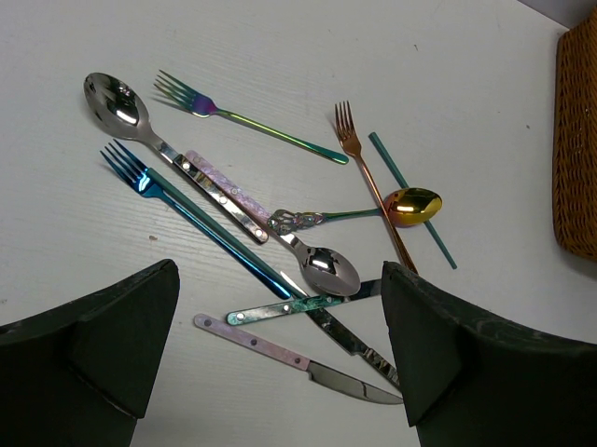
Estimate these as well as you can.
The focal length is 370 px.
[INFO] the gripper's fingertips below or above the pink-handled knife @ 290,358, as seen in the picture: above
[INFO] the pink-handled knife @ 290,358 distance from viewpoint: 34.4 cm
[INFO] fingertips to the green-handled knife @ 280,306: 20.7 cm
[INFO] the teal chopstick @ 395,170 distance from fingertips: 31.3 cm
